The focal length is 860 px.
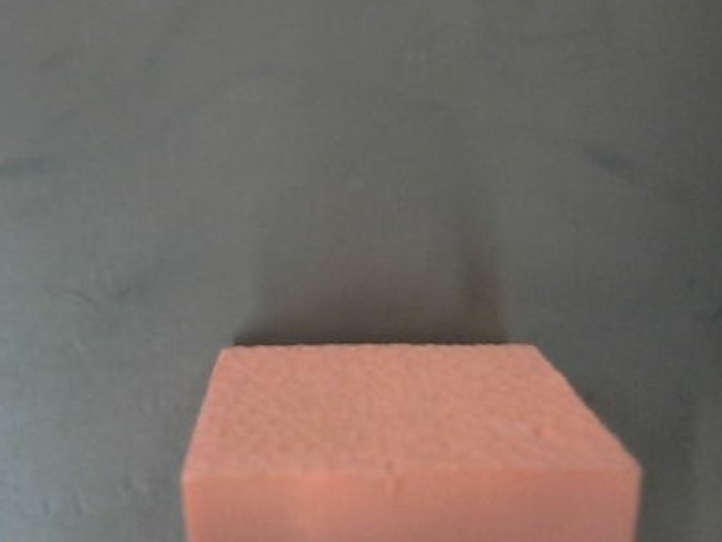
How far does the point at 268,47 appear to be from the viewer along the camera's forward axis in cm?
15.9

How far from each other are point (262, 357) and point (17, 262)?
51mm

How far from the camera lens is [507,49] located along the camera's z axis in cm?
16.3

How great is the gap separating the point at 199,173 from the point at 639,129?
3.32 inches

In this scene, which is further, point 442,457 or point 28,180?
point 28,180

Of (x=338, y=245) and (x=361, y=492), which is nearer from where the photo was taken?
(x=361, y=492)

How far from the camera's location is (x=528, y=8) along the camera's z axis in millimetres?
162

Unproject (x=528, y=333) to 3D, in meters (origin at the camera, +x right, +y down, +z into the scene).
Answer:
(0.033, 0.012, 0.172)

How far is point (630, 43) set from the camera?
16.4cm

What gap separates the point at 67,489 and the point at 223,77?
0.288 feet

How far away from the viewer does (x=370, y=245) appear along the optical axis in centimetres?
16.7

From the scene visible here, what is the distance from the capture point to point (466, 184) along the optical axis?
0.167 metres

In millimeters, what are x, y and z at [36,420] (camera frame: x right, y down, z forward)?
(-64, 30, 169)

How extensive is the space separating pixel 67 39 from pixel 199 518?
94 mm

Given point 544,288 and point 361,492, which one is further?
point 544,288

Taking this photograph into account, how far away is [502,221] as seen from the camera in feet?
0.552

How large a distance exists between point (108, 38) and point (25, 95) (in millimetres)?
19

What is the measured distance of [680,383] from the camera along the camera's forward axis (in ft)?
0.579

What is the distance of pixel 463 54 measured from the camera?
0.162 meters

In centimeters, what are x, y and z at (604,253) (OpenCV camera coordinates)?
(4.7, -0.3, 17.1)

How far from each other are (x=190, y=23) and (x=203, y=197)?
3.2 centimetres
